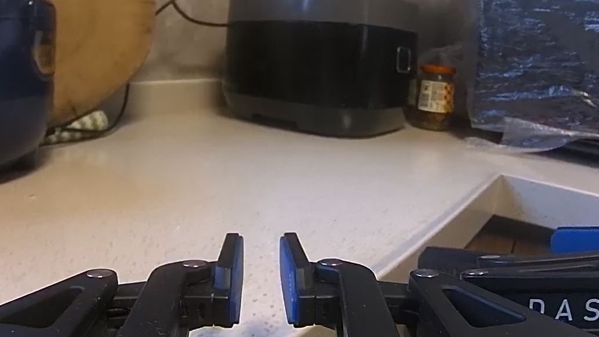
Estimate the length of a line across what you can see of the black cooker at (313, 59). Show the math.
True size ≈ 31.9 cm
Edges: (224, 51), (415, 69)
Apparent size = √((415 - 224)² + (69 - 51)²) = 192 px
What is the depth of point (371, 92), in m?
0.625
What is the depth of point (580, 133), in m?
0.499
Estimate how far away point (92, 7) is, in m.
0.572
